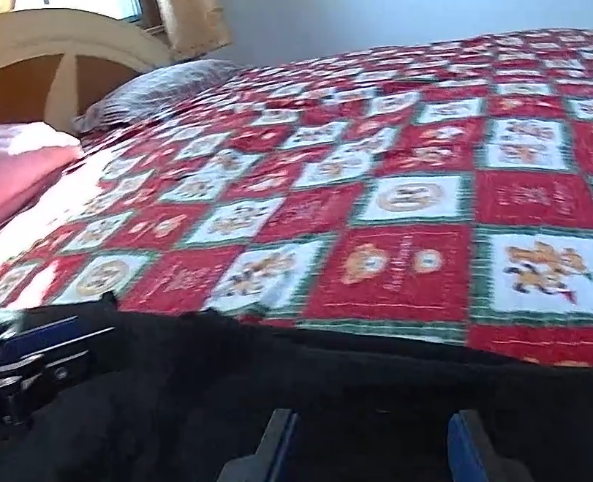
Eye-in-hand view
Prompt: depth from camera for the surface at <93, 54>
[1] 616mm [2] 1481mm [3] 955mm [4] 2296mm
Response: 2

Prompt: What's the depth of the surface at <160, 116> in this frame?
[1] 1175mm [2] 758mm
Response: 1

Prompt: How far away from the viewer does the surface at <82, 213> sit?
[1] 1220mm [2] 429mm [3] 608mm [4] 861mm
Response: 3

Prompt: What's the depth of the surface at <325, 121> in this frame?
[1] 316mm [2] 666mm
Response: 2

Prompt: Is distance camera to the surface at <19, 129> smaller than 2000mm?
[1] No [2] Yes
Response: 2

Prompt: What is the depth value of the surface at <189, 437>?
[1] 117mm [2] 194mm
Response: 2

